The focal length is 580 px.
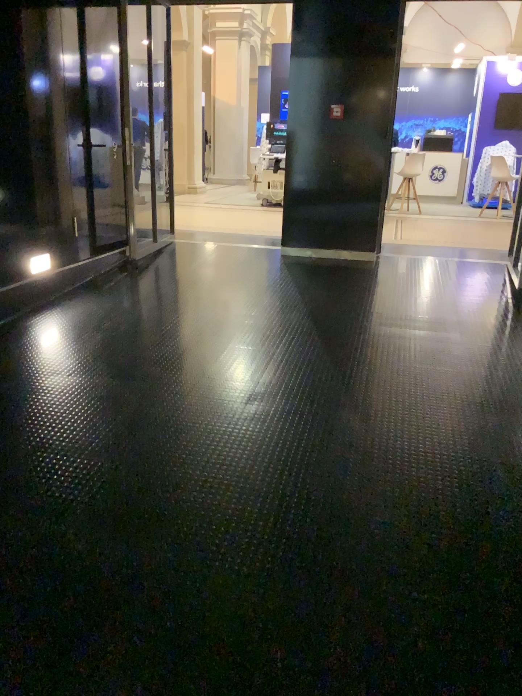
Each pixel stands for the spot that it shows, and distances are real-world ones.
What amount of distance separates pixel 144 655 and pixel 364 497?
42.6 inches

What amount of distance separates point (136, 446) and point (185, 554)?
0.77m

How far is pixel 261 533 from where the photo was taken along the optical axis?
2182 millimetres

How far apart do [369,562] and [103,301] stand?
10.5 ft

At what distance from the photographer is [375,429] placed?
288 cm

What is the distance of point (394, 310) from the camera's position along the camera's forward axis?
4.51 metres

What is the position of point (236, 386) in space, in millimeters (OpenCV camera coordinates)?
(-133, 260, 3291)

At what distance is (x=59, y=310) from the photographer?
440 cm

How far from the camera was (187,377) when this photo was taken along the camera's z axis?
3.38 meters

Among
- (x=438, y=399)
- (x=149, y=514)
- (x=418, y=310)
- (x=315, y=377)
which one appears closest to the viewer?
(x=149, y=514)

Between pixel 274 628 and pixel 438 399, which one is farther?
pixel 438 399

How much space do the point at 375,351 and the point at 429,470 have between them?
130cm

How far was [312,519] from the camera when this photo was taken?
2.25 metres

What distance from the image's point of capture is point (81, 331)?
401 centimetres

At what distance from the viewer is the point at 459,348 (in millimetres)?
3840

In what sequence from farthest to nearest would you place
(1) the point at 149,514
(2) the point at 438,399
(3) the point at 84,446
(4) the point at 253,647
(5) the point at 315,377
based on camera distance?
1. (5) the point at 315,377
2. (2) the point at 438,399
3. (3) the point at 84,446
4. (1) the point at 149,514
5. (4) the point at 253,647

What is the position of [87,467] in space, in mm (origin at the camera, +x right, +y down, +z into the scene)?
(-755, 556, 2531)

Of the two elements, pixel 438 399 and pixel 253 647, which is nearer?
pixel 253 647

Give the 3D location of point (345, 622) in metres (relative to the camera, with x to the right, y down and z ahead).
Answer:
(0.26, 0.87, 1.79)

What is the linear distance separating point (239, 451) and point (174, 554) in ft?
2.31

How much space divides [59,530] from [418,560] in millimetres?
1308

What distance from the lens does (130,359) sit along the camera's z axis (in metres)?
3.60

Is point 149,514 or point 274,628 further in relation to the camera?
point 149,514
